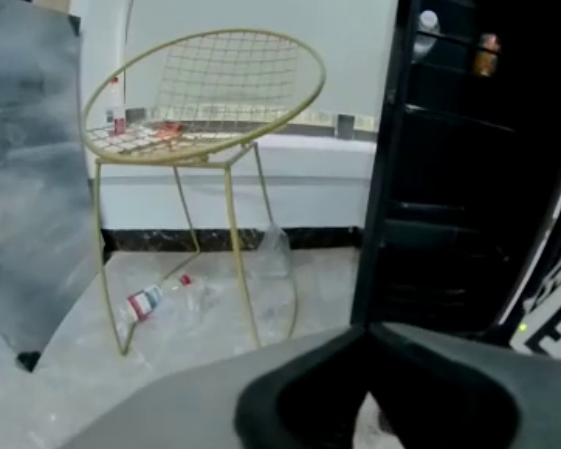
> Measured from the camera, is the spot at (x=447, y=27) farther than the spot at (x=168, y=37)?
No.
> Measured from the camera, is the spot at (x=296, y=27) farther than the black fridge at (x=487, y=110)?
Yes.
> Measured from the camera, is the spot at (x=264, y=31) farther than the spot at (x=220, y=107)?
No.
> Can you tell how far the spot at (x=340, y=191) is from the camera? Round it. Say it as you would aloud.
Seventy-nine centimetres.
